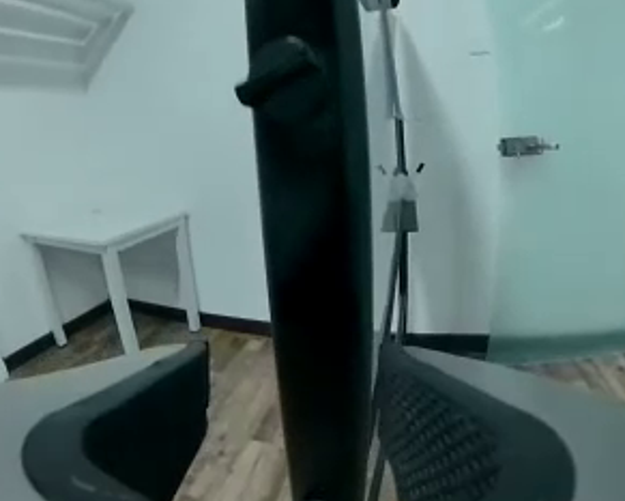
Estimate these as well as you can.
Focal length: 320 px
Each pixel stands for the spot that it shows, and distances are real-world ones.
est. distance the spot at [443, 74] to the spot at [69, 153]: 2.18 m
est. distance the spot at [245, 284] to the spot at [119, 138]: 1.21 m
est. distance the spot at [428, 317] to the spot at [565, 196]: 0.83 m
the spot at [428, 317] distance from lens: 1.59 m
lens-to-spot at [11, 125] distance: 1.27 m
more distant of the spot at [119, 138] / the spot at [565, 196]: the spot at [119, 138]
the spot at [443, 74]/the spot at [245, 284] farther from lens: the spot at [245, 284]
measured depth of the spot at [69, 153]: 1.67 m
